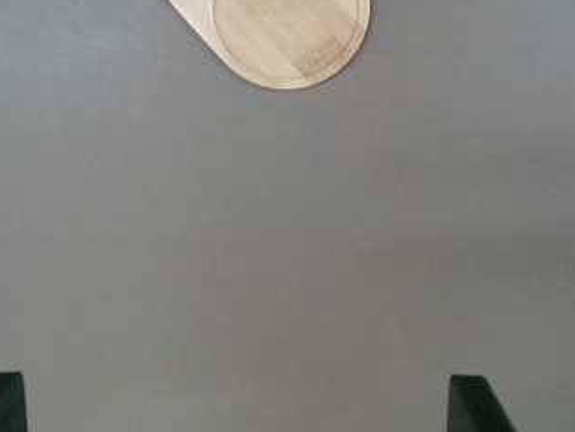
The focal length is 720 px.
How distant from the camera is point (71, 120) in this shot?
1.993 ft

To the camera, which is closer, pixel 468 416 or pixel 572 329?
pixel 468 416

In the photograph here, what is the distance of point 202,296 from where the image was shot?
0.64 metres

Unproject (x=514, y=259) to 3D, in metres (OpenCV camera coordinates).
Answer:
(0.195, 0.036, 0.624)

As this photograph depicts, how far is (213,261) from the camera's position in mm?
629

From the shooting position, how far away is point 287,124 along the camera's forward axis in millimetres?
605

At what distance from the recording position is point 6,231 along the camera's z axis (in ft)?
2.06

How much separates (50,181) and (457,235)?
354mm

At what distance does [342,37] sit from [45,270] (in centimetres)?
32.7

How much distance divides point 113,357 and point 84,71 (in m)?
0.25

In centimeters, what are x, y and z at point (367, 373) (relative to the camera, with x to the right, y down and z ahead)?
(7.0, 13.7, 64.6)

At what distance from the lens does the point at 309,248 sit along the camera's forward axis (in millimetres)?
625

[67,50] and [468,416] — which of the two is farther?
[67,50]

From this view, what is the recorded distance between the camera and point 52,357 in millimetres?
648

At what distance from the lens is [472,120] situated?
0.60 metres

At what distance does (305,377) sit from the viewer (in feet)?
2.12

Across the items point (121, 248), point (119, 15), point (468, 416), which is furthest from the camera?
point (121, 248)

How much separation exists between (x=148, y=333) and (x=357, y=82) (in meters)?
0.28

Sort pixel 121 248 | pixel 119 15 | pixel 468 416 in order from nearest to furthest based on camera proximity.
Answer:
1. pixel 468 416
2. pixel 119 15
3. pixel 121 248

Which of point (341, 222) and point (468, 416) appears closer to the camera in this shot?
point (468, 416)

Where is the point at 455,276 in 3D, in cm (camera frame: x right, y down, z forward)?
(14.5, 5.1, 62.8)

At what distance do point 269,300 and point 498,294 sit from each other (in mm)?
199
